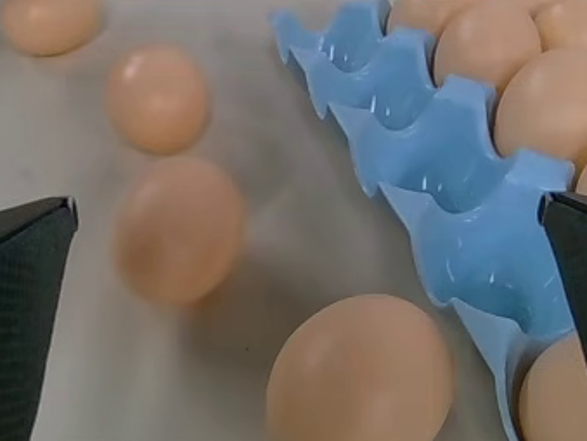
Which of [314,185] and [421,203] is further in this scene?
[314,185]

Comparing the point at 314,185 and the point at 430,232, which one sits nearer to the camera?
the point at 430,232

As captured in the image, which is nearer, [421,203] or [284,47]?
[421,203]

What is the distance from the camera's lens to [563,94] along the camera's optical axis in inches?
8.70

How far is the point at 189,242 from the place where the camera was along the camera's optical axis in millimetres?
199

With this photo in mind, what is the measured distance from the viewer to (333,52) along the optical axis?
0.296 meters

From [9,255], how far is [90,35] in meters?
0.288

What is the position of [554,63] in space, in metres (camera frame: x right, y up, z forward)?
(0.089, 0.054, 0.229)

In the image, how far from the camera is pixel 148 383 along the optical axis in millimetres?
192

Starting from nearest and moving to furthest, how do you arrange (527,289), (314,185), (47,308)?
1. (47,308)
2. (527,289)
3. (314,185)

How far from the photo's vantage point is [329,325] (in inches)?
6.42

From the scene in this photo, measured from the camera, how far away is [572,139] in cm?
21.7

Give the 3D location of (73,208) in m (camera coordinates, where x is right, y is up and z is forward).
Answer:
(-0.034, 0.002, 0.105)

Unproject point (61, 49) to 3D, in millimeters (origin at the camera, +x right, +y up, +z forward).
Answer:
(-114, 84, 325)

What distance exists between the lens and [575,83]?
22.2 centimetres

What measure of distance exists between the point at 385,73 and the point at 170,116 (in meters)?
0.088

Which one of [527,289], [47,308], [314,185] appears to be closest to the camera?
[47,308]

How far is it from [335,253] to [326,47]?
0.360 feet

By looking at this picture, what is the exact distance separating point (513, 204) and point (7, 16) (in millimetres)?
243

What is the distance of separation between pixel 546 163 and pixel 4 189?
0.192 metres

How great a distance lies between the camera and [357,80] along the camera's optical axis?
271 millimetres

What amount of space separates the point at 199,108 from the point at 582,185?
0.475ft

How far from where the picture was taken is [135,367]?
19.6 centimetres
